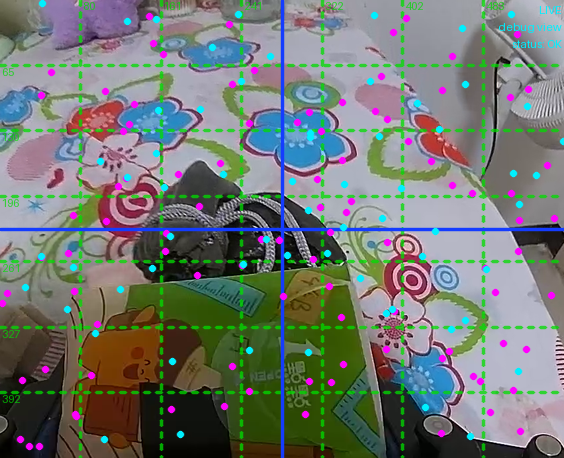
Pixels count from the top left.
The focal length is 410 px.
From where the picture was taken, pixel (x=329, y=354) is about 3 in away.
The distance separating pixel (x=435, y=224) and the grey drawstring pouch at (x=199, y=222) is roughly 6 in.
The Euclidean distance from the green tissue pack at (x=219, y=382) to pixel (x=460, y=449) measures 2 in.
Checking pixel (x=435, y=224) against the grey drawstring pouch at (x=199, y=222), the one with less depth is the grey drawstring pouch at (x=199, y=222).
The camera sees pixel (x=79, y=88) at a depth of 14 in.
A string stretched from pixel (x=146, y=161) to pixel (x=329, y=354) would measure 9 in.
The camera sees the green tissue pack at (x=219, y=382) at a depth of 3 in.
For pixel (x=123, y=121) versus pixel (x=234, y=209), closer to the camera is pixel (x=234, y=209).
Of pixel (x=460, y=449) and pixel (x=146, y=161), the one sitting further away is pixel (x=146, y=161).
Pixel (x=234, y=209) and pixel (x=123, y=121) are 7 in apart.
